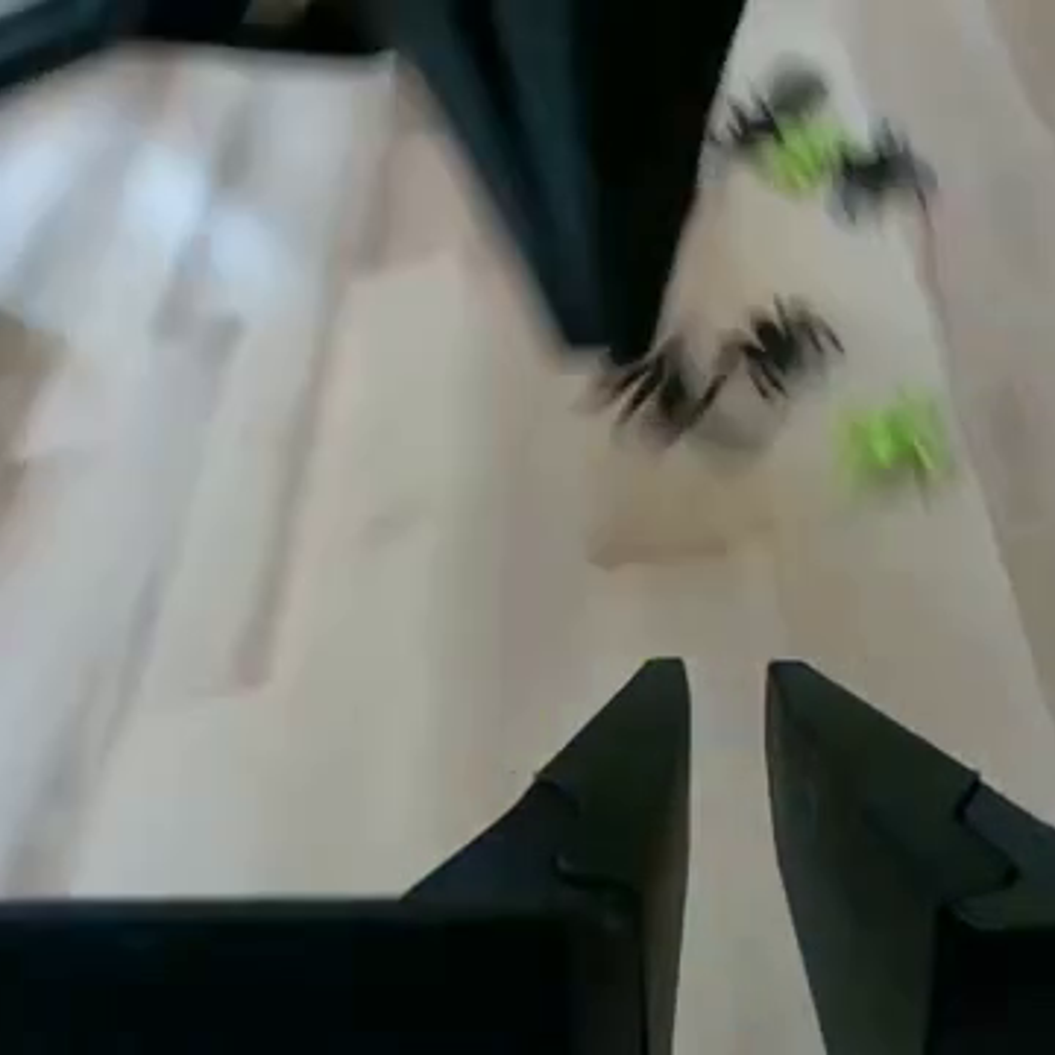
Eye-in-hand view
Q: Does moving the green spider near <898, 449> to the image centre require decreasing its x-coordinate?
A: yes
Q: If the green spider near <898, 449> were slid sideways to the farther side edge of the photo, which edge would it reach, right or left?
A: left
